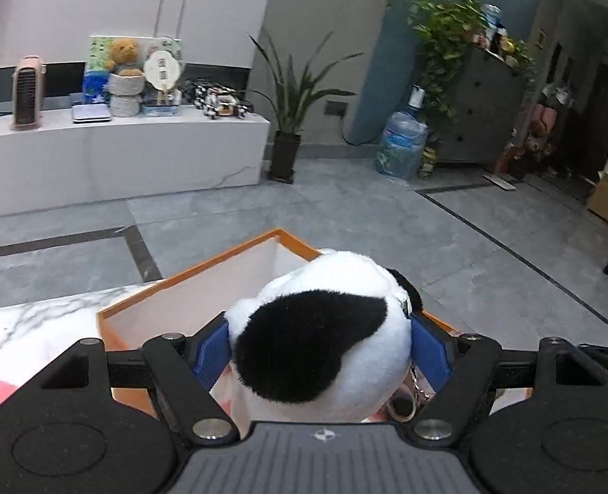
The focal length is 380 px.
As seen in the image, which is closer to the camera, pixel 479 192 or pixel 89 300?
pixel 89 300

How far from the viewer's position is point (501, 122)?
2.715m

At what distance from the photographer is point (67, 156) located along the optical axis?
1.112 metres

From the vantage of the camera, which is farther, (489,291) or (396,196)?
(396,196)

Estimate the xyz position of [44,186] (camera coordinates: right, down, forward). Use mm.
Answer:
(-934, -201, 1106)

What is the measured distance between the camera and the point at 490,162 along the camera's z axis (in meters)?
3.068

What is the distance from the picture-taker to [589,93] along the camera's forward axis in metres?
4.052

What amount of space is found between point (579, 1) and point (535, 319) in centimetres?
440.0

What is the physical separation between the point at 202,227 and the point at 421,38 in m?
1.873

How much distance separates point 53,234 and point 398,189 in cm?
175.1

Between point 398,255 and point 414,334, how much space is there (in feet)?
4.581

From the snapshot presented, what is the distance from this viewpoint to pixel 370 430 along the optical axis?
0.203 feet

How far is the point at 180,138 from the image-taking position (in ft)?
4.467

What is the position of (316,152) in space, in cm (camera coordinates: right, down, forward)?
(7.3, -56.2, 220.4)

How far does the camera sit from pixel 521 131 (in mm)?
3621

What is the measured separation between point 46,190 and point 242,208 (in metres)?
0.790

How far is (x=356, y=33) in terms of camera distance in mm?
1839

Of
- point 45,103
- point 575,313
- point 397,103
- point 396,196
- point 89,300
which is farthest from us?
point 397,103

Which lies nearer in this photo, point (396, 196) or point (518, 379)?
point (518, 379)

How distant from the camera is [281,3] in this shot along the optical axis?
59.35 inches

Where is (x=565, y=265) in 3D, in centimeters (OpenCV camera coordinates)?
(151.3, 12.7, 180.6)

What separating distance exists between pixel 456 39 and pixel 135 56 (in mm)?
1860

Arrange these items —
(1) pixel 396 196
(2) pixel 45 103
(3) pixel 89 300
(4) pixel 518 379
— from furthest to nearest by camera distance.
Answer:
1. (1) pixel 396 196
2. (2) pixel 45 103
3. (3) pixel 89 300
4. (4) pixel 518 379
